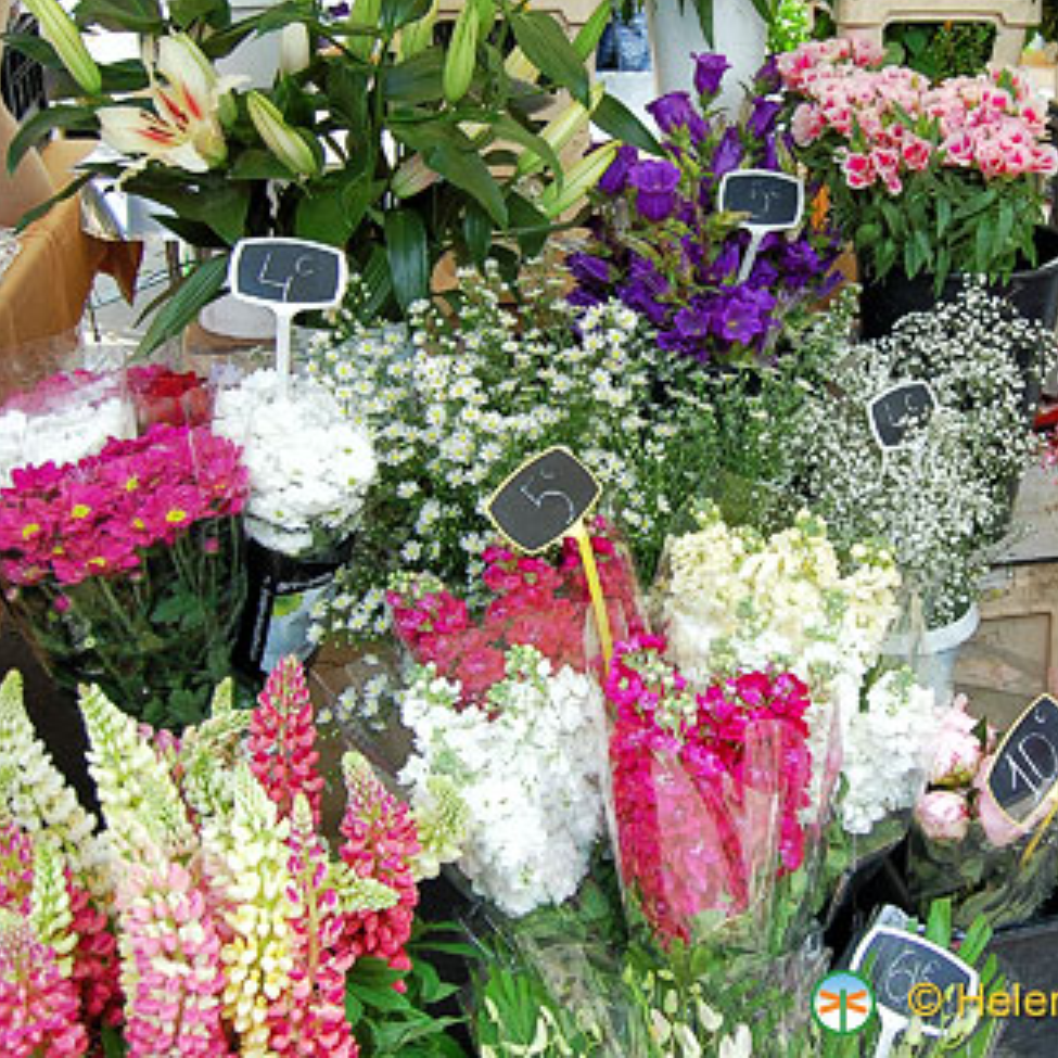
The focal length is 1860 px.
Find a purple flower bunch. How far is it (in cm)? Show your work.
Pixel: (701, 242)
Opposite edges: (662, 96), (737, 362)
Apparent size = sqrt((737 - 662)^2 + (362 - 96)^2) = 276 px
Physical size ≈ 32.4 cm
Depth = focal length * physical size / apparent size = 1860 * 32.4 / 276 = 218.3 cm
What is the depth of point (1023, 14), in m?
2.814
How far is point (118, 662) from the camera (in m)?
1.772
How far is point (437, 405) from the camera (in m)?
1.944
